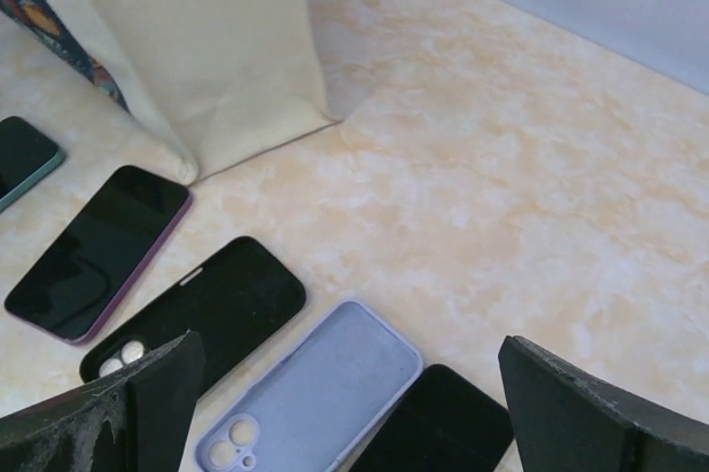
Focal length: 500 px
what length is the black phone near 65,297
In m, please. Leave out the unit. 0.144
the depth at the phone case near 309,409 in m? Leave out the unit. 0.324
In three-dimensional space, how far apart are the black phone near 65,297 and the phone case near 309,409 in m? Leave out the unit. 0.194
